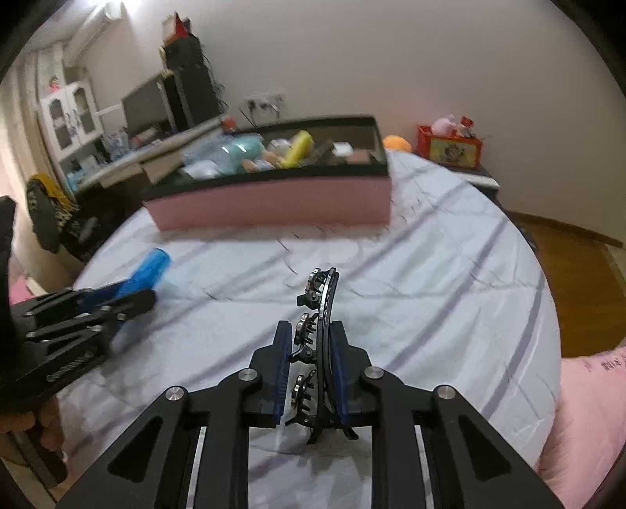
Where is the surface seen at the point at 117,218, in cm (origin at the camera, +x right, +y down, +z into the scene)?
(-145.6, -38.0, 139.4)

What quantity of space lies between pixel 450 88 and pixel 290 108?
905 millimetres

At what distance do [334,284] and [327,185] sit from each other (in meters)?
0.100

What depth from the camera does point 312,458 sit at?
0.284ft

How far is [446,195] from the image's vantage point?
22.3 cm

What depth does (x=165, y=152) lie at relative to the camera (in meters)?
0.911

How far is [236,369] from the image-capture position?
128 mm

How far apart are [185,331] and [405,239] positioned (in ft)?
0.600

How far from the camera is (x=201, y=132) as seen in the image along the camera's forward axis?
3.334 feet

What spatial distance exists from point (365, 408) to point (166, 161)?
4.129 ft

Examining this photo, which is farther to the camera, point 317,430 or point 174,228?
point 174,228

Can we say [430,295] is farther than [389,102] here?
No

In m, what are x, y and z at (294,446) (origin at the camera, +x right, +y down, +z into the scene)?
(-0.007, 0.085, 0.092)

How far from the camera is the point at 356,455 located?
85 mm

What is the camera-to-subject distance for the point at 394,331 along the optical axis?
13.0 cm

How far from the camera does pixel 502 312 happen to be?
11.9 centimetres

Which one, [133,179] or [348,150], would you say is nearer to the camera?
[348,150]

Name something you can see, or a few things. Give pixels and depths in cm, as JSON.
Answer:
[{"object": "black hair clip", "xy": [319, 345], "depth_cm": 10.2}, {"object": "red crate", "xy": [448, 148], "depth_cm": 92.1}]
